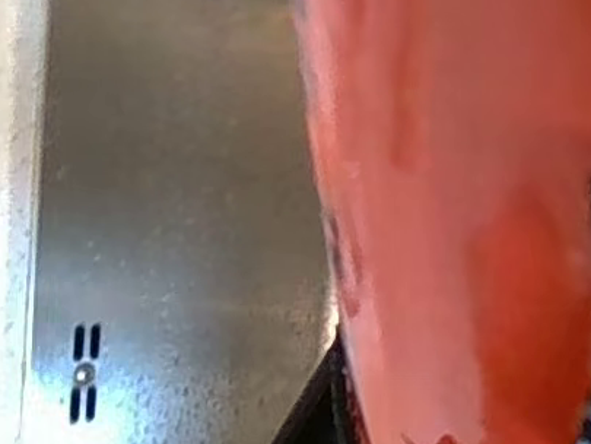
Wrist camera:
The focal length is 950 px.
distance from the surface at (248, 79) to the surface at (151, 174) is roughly 7.7 cm
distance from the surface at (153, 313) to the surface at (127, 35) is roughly 13.6 cm
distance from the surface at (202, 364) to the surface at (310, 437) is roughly 44.5 cm
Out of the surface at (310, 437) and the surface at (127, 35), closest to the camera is the surface at (310, 437).
